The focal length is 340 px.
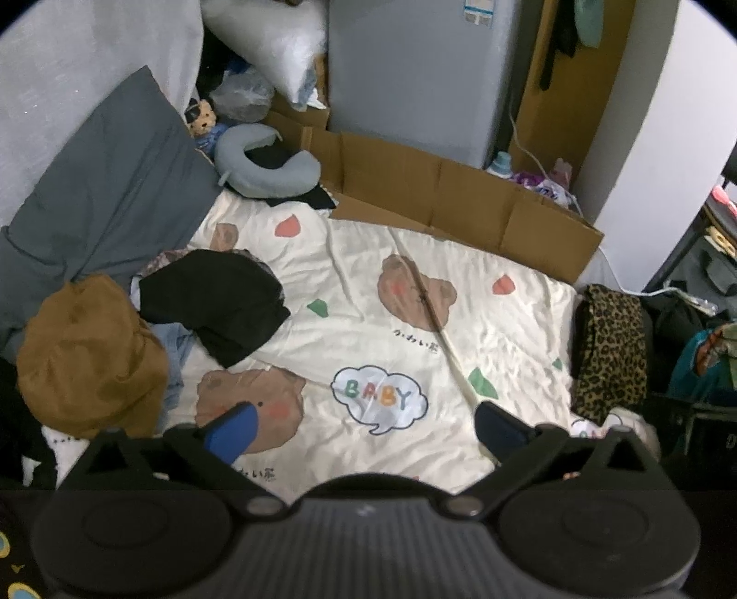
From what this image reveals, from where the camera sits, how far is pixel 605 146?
66.0 cm

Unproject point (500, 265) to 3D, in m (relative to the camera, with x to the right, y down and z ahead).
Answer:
(0.355, -0.138, 0.851)

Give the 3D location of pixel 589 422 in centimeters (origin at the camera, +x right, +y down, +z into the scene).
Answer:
(47.7, 22.6, 58.9)

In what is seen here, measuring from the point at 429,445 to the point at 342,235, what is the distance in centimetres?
56.3

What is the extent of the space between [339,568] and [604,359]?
0.79 meters

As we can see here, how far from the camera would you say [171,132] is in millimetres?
667

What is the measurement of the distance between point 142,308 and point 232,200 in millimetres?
408

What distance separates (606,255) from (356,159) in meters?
0.77

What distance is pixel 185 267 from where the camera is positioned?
2.291ft

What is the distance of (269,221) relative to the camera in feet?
2.74

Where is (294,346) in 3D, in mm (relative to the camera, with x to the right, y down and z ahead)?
(-154, 62, 697)

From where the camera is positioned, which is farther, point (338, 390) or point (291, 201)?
point (291, 201)

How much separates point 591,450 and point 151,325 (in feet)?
2.29

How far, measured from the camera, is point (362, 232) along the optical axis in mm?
883

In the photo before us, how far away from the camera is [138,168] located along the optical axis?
0.61m

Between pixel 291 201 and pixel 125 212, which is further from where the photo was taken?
pixel 291 201

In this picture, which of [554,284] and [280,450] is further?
[554,284]

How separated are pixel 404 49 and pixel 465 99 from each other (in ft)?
0.66

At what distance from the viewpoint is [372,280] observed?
0.80 metres

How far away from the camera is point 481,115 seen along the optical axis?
27.79 inches

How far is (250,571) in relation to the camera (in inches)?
1.51
